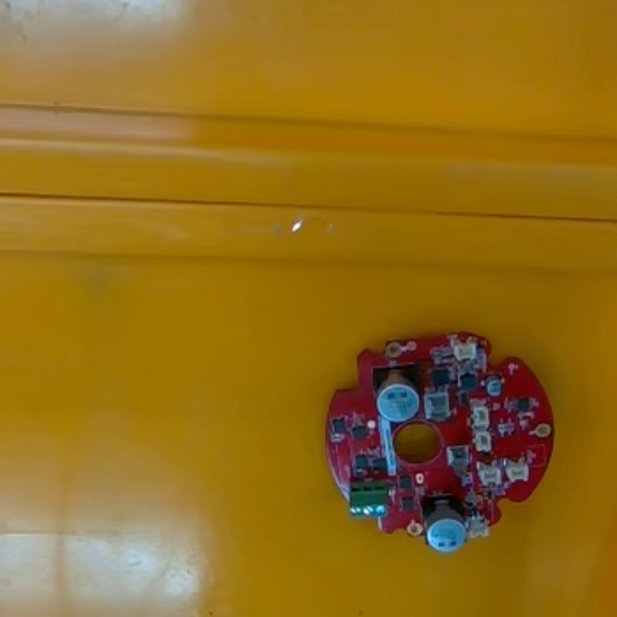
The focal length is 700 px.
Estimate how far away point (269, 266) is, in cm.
26.3
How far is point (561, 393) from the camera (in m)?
0.287
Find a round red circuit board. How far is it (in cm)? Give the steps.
Location: (441, 441)
Endpoints: (381, 528), (491, 350)
Size in pixels = √((491 - 381)² + (528 - 350)²) = 209 px
Real size ≈ 9.0 cm
Distance = focal length × real size / size in pixels = 700 × 9.0 / 209 = 30.1 cm
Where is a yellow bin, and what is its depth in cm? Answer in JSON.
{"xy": [142, 151], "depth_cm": 18.5}
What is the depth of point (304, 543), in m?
0.307
